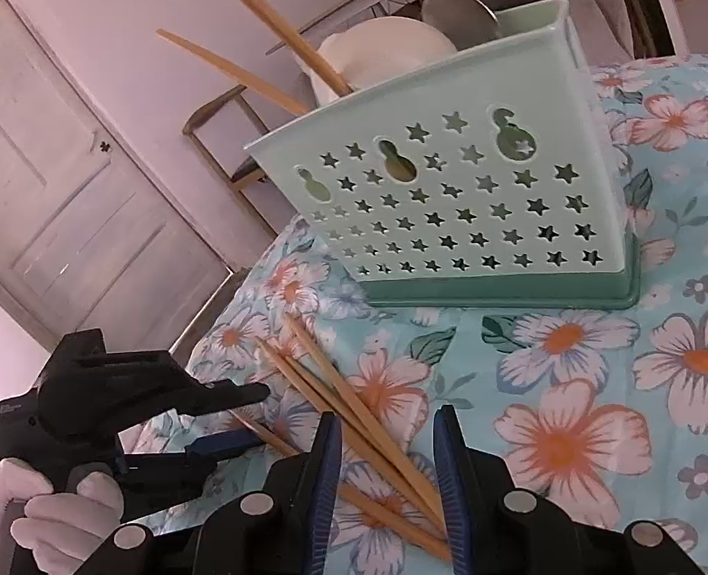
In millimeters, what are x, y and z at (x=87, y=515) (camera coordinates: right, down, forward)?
(-139, 112, 163)

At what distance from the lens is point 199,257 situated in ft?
6.339

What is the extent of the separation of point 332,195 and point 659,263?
0.595 feet

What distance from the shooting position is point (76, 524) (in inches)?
6.14

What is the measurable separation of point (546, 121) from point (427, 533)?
0.559ft

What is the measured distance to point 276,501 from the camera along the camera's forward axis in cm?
7.7

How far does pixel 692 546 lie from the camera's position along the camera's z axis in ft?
0.294

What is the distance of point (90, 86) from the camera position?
4.440 ft

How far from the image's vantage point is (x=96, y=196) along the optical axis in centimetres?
159.0

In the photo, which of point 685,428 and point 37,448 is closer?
point 685,428

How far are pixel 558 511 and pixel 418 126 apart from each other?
15.3 cm

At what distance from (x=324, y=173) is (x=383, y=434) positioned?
0.139 m

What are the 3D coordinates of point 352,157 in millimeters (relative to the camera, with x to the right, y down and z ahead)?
(-1, -64, 204)

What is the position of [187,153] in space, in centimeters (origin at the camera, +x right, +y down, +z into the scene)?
(-70.7, -57.3, 166.2)

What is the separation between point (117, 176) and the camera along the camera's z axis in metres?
1.640

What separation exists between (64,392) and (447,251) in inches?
8.83

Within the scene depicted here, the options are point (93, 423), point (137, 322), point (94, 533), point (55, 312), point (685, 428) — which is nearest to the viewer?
point (685, 428)

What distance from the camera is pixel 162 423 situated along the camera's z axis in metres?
0.352

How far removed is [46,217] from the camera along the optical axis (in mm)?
1440

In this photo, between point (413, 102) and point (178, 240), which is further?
point (178, 240)

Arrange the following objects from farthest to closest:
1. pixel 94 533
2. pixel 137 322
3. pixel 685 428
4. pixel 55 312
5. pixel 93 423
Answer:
pixel 137 322, pixel 55 312, pixel 93 423, pixel 94 533, pixel 685 428

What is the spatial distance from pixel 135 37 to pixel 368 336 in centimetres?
187.3
